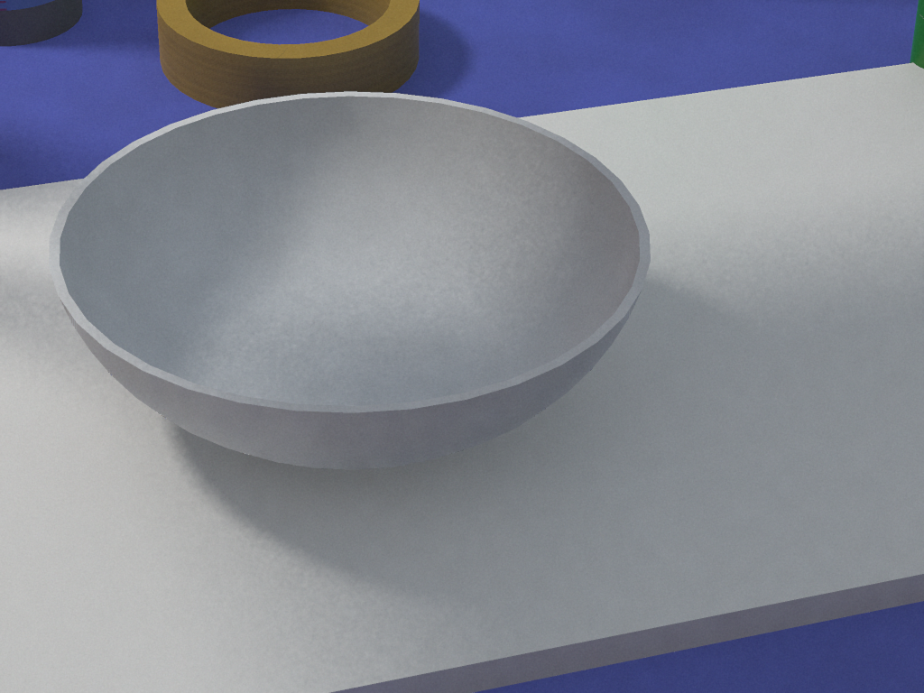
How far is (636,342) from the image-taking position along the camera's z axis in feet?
2.369

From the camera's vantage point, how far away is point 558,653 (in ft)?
2.000

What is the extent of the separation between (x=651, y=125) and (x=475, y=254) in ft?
0.413

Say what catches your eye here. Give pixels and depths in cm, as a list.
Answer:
- bowl (349,274): 73.9 cm

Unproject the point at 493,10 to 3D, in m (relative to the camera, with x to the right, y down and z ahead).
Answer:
(0.012, -0.131, 0.926)

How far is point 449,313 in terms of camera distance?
2.378 ft

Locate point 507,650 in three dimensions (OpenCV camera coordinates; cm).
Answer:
(1.2, 7.8, 60.7)

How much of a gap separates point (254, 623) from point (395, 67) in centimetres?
30.8

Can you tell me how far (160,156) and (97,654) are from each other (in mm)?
181

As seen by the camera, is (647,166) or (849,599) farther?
(647,166)

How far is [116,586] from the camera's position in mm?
625

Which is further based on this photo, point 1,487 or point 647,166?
point 647,166

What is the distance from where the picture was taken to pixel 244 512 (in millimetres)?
651

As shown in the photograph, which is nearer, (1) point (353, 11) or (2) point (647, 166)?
(2) point (647, 166)

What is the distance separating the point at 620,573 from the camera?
0.632 metres

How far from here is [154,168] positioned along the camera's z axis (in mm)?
721

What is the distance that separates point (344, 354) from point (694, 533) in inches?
4.94

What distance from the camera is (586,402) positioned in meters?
0.696
